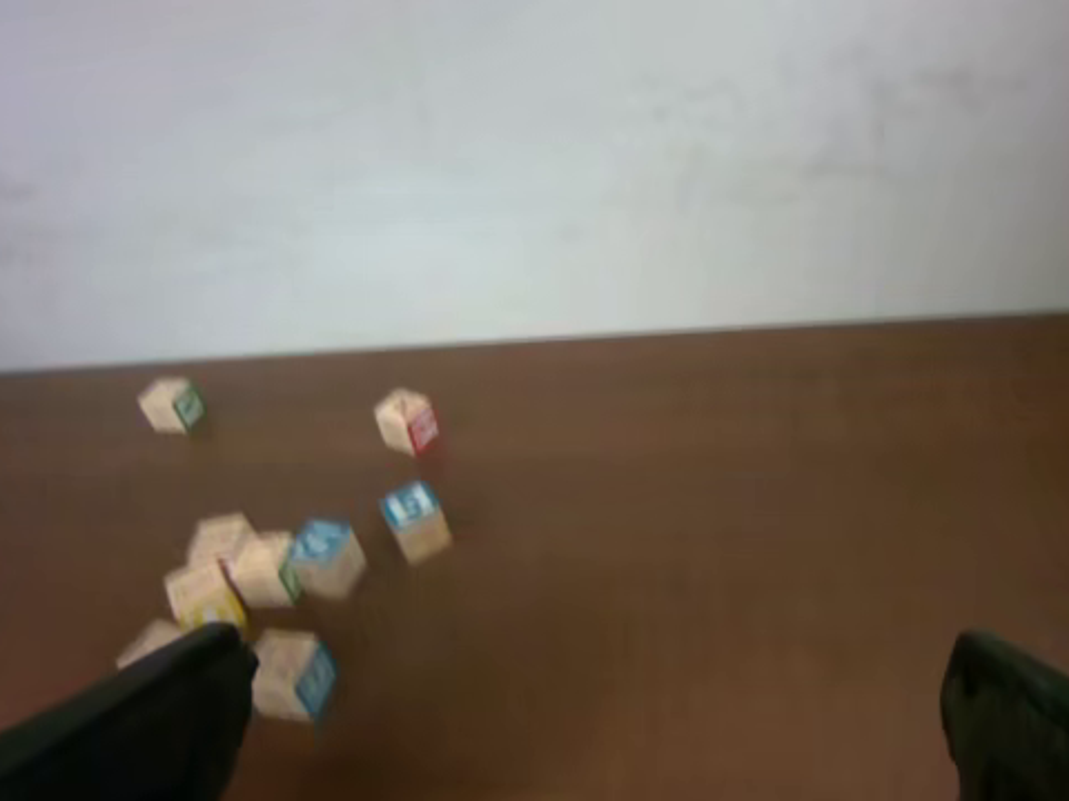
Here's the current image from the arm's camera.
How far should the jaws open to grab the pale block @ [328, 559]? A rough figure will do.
4cm

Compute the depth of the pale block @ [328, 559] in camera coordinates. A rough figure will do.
That's 42cm.

